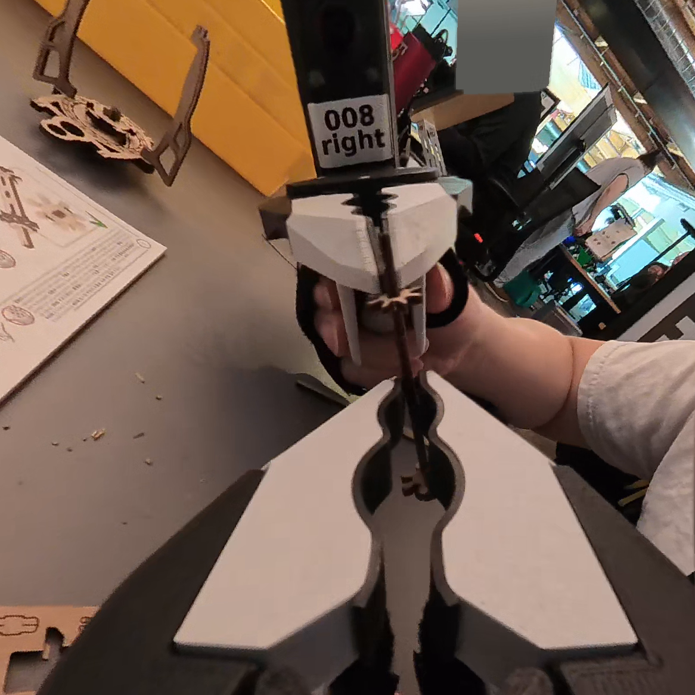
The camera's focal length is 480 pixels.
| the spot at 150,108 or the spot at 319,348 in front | the spot at 319,348 |
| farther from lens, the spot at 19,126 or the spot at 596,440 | the spot at 596,440 |
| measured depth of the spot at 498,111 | 79 in |
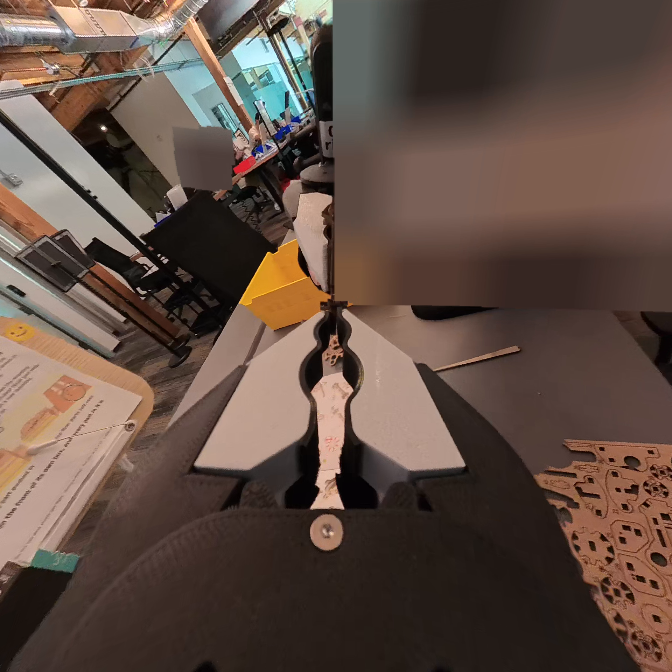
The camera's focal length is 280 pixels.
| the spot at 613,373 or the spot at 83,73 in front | the spot at 613,373 |
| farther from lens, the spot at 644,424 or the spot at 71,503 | the spot at 71,503 |
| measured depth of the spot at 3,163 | 144 in |
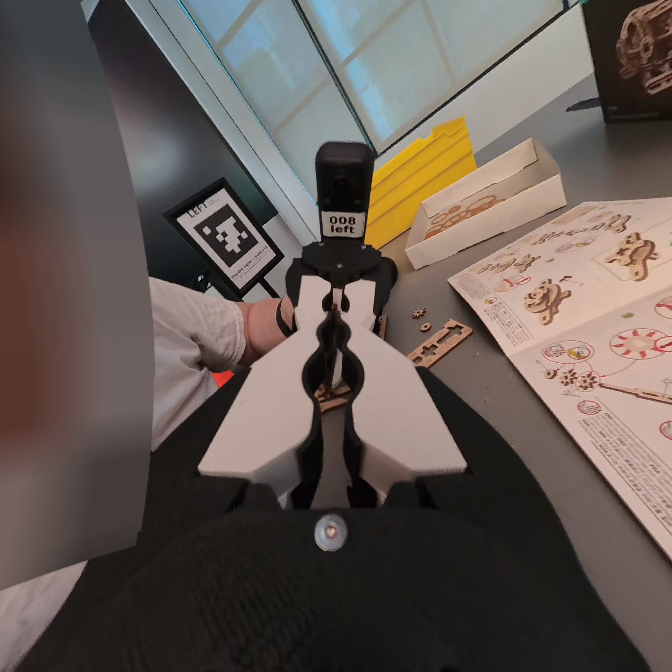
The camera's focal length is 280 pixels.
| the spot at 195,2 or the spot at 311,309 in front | the spot at 311,309 |
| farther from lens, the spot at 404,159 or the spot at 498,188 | the spot at 404,159 |
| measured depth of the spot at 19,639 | 8 in |
